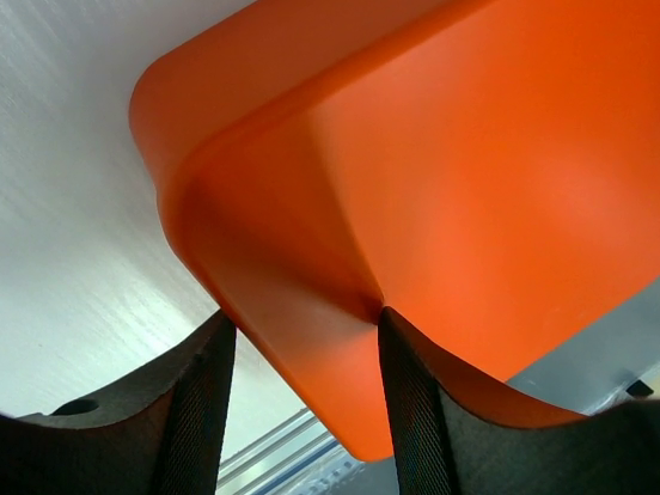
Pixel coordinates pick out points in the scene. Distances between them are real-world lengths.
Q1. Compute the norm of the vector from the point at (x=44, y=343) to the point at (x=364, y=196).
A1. Approximately 138 mm

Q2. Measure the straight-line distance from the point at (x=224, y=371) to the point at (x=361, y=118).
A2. Approximately 72 mm

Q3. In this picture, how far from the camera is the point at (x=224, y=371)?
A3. Approximately 122 mm

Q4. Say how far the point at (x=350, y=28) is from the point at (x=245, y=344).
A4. Approximately 164 mm

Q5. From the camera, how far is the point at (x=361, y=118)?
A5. Approximately 108 mm

